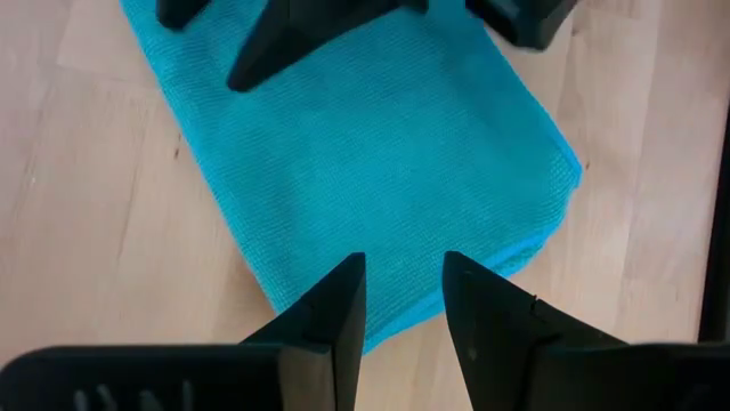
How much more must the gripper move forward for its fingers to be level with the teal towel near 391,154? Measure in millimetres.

74 mm

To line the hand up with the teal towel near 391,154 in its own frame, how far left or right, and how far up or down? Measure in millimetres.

right: 1 mm, then up: 20 mm

